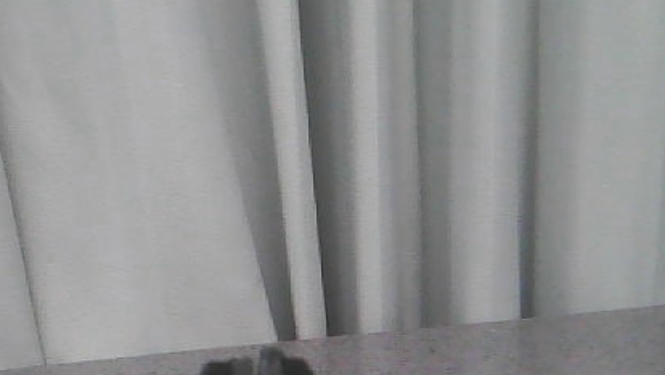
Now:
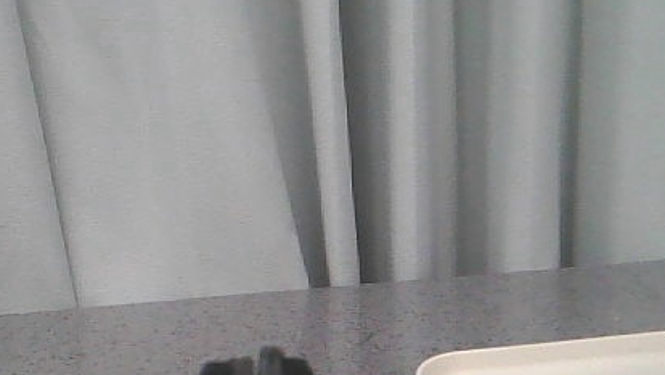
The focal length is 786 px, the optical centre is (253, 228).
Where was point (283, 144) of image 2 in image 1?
[250, 200]
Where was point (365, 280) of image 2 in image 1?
[332, 333]
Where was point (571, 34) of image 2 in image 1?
[528, 92]
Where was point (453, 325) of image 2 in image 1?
out of view
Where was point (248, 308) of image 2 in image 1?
hidden
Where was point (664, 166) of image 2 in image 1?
[619, 219]
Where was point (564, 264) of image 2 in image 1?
[525, 315]
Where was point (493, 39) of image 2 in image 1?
[454, 97]
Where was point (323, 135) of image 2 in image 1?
[290, 192]
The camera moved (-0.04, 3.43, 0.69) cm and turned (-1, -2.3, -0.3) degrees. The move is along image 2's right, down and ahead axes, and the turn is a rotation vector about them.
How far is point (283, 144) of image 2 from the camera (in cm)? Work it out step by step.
Same point in image 1: (250, 200)
Lens distortion: small
With the camera's turn undone = (250, 200) rotated by (1, 2.3, 0.3) degrees = (282, 186)
Disparity in y = 186 - 144 = 42 px
Pixels from centre = 186 - 228 = -42 px
Depth = (focal length * move down - pixels from centre * move ahead) / disparity = (786 * 3.43 - (-42) * 0.69) / 42 = (2695.98 - (-28.98)) / 42 = 2724.96 / 42 = 64.9 cm
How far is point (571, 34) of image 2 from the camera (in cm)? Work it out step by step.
Same point in image 1: (528, 92)
Lens distortion: small
With the camera's turn undone = (528, 92) rotated by (1, 2.3, 0.3) degrees = (566, 77)
Disparity in y = 77 - 34 = 43 px
Pixels from centre = 77 - 228 = -151 px
Depth = (focal length * move down - pixels from centre * move ahead) / disparity = (786 * 3.43 - (-151) * 0.69) / 43 = (2695.98 - (-104.19)) / 43 = 2800.17 / 43 = 65.1 cm
